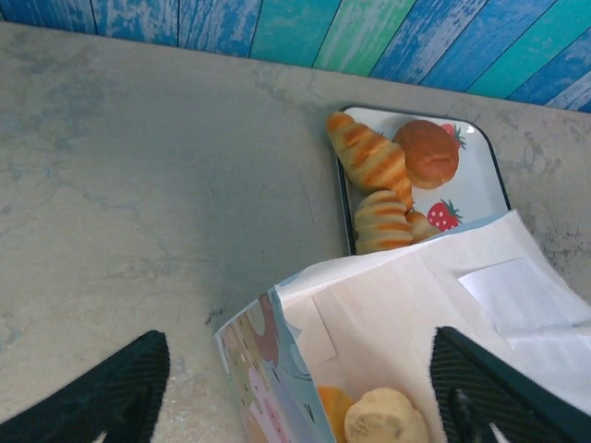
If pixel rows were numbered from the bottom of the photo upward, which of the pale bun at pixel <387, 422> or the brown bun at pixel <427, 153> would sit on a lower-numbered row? the pale bun
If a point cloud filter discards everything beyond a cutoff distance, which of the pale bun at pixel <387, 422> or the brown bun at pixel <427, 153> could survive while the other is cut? the pale bun
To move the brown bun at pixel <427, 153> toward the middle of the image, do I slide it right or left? left
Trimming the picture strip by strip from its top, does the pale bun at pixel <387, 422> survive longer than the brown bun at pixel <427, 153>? yes
